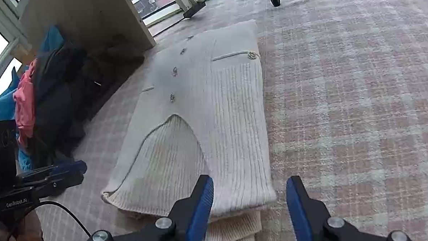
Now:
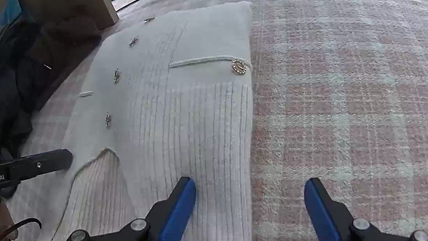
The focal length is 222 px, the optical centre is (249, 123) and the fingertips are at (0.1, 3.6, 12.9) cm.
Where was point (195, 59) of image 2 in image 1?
[226, 54]
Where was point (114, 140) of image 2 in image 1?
[178, 109]
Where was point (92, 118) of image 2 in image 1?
[155, 102]
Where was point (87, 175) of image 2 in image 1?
[154, 135]
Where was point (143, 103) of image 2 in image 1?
[197, 83]
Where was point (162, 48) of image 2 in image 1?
[204, 51]
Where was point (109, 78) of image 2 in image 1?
[168, 74]
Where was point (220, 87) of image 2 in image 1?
[243, 66]
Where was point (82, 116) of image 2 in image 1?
[147, 103]
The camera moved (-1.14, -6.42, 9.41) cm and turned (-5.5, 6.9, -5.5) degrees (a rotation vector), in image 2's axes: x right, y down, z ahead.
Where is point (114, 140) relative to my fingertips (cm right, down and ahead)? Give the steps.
In image 1: (178, 109)
Lens distortion: too large to triangulate
Depth by eye ~ 15.4 cm
Right of the camera ~ -10.8 cm
Down from the camera ~ 1.4 cm
From the fingertips = (right, down, depth) - fingertips = (-10.8, 1.4, 15.4) - (0.1, 3.6, 12.9) = (-10.9, -2.2, 2.5) cm
Between the fingers? no
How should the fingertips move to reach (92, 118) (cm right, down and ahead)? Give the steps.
In image 1: (155, 102)
Lens distortion: significant, but it mostly cancels in the depth
With the camera's turn undone = (155, 102) rotated by (5.5, -6.9, 5.5) degrees = (124, 67)
Parallax in y = 67 - 118 = -51 px
Pixels from centre = 67 - 123 = -56 px
Depth = (focal length * move down - pixels from centre * move ahead) / parallax = (222 * (-6.42) - (-56) * 9.41) / (-51) = (-1425.24 - (-526.96)) / (-51) = -898.28 / (-51) = 17.6 cm
Right of the camera ~ -15.2 cm
Down from the camera ~ -0.4 cm
From the fingertips = (right, down, depth) - fingertips = (-15.2, -0.4, 17.6) - (0.1, 3.6, 12.9) = (-15.3, -4.0, 4.7) cm
Between the fingers? no
